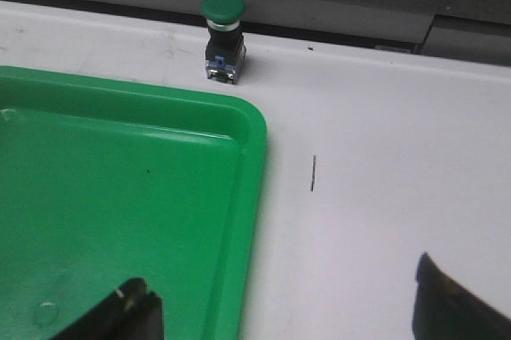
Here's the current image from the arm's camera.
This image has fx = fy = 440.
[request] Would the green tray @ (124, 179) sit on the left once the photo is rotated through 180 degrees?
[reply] no
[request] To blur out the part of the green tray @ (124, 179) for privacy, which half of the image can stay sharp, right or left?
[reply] right
